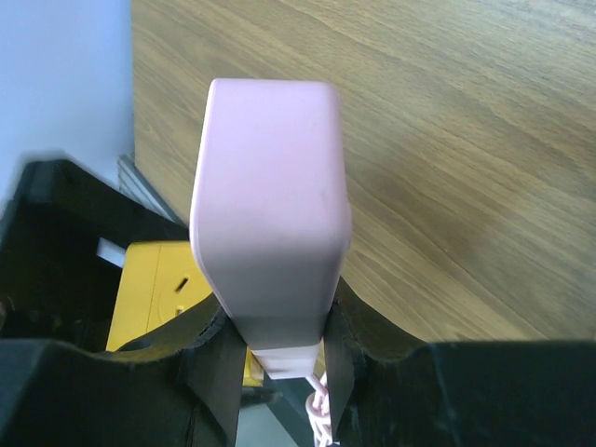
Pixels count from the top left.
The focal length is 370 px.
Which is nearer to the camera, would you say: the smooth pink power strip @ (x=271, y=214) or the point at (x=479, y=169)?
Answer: The smooth pink power strip @ (x=271, y=214)
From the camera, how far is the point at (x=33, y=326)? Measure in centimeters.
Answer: Around 14.7 cm
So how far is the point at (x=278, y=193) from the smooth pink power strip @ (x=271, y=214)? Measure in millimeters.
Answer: Around 5 mm
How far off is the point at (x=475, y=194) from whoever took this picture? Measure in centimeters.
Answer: Around 22.5 cm
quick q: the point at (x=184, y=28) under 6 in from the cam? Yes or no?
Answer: No
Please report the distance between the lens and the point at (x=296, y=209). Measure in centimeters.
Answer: Around 6.7 cm
